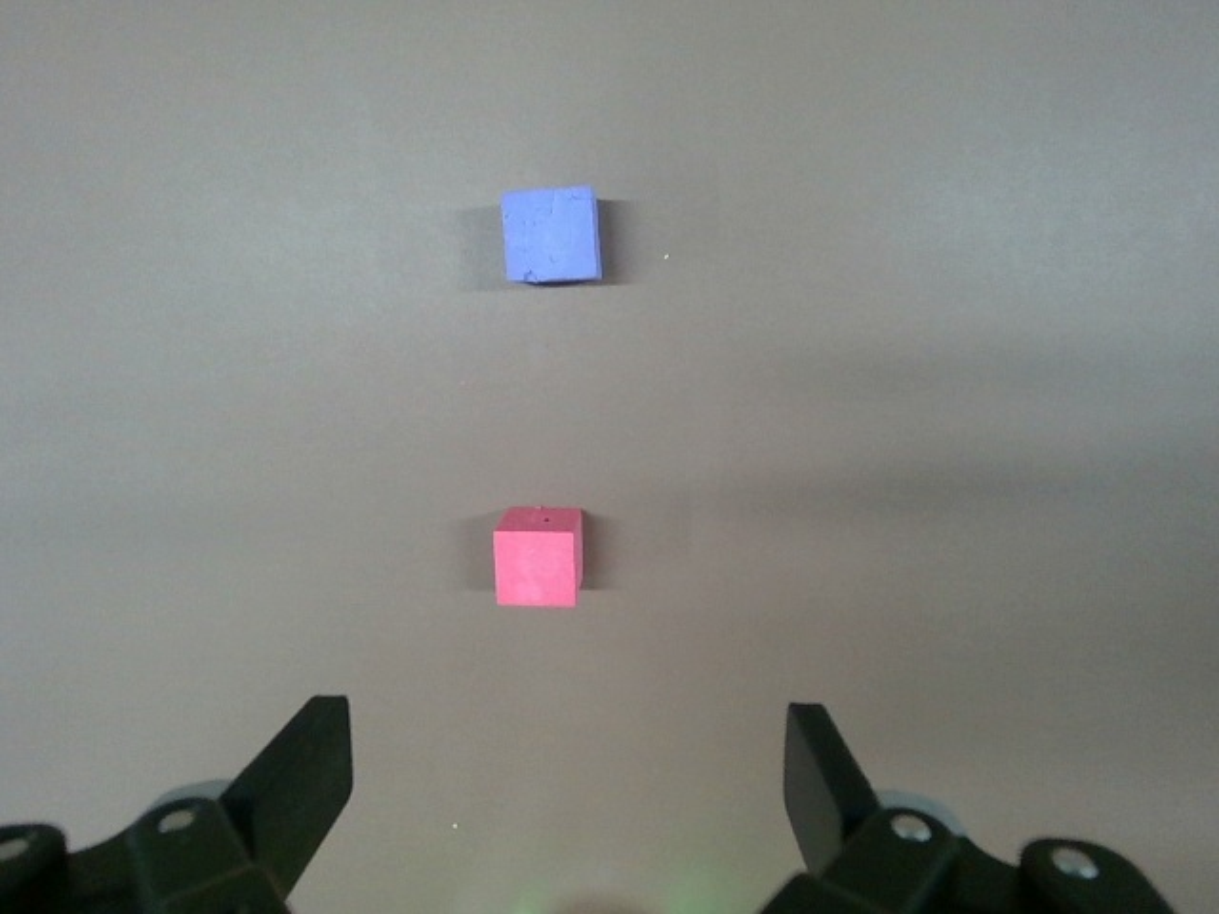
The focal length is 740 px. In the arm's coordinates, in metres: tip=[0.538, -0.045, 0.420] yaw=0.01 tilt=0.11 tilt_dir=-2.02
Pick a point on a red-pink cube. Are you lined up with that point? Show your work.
Red-pink cube: at (538, 556)
Spot straight below the gripper: (627, 444)
Gap right in the image: about -0.066 m
Gap up in the image: about -0.073 m
Image right, in the arm's axes = (cos(yaw), sin(yaw)) = (cos(0.01), sin(0.01)) = (1.000, 0.010)
Image up, in the arm's axes = (-sin(yaw), cos(yaw)) = (-0.010, 1.000)
Move = gap right * image right + gap up * image up = -0.066 * (1.000, 0.010) + (-0.073) * (-0.010, 1.000) = (-0.065, -0.074) m
Goal = tip + move = (0.538, -0.045) + (-0.065, -0.074) = (0.473, -0.119) m
Distance to move = sqrt((-0.065)^2 + (-0.074)^2) = 0.098 m
Lined up (within 0.02 m)? 0.098 >= 0.02, so no
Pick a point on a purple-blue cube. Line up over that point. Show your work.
Purple-blue cube: at (555, 237)
Spot straight below the gripper: (627, 444)
Gap right in the image: about -0.042 m
Gap up in the image: about 0.151 m
Image right, in the arm's axes = (cos(yaw), sin(yaw)) = (cos(0.01), sin(0.01)) = (1.000, 0.010)
Image up, in the arm's axes = (-sin(yaw), cos(yaw)) = (-0.010, 1.000)
Move = gap right * image right + gap up * image up = -0.042 * (1.000, 0.010) + 0.151 * (-0.010, 1.000) = (-0.044, 0.151) m
Goal = tip + move = (0.538, -0.045) + (-0.044, 0.151) = (0.494, 0.106) m
Distance to move = sqrt((-0.044)^2 + 0.151^2) = 0.157 m
Lined up before the move (within 0.02 m)? 0.157 >= 0.02, so no
